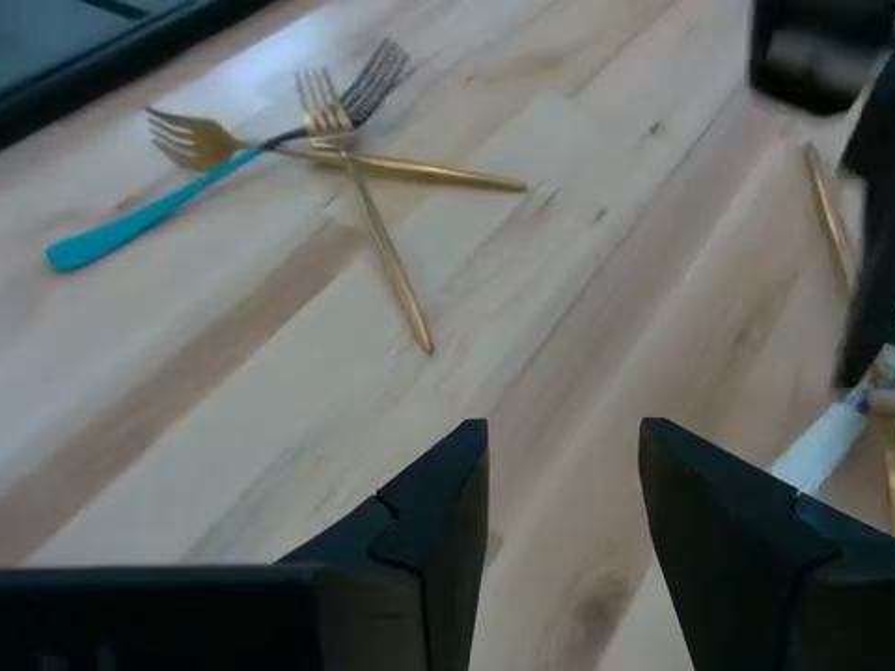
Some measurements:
> Along the line the hand is pointing, how far ahead of the fingertips does the utensil at [327, 118] lie? Tell me briefly.
Approx. 26.1 centimetres.
> Am I supposed to move up or down in my camera frame to point at the gold fork at [198, 146]? Tell me briefly.
Up, in the image.
> In the wrist camera image, what side-to-side and up-down translation aligns the tool tip with the turquoise handle at [90, 245]? Tell me briefly.
21.3 centimetres to the left and 0.1 centimetres up, roughly.
> Should the TCP slide left or right to align with the utensil at [327, 118]? Tell me briefly.
From what I can see, left.
> In the end effector frame, what up/down move lines me up with the utensil at [327, 118]? Tell me briefly.
Roughly 5.8 centimetres up.
> can u tell if the gold fork at [198, 146] is left or right of gripper
Tell me briefly.
Left, as far as I can tell.
> From the tips of the fingers, how far forward along the approach axis is the gold rod-like handle at [388, 258]? Tell me briefly.
Roughly 18.0 centimetres.
> what's the side-to-side gap from the fingers to the gold rod-like handle at [388, 258]
Tell me briefly.
About 6.7 centimetres to the left, I think.
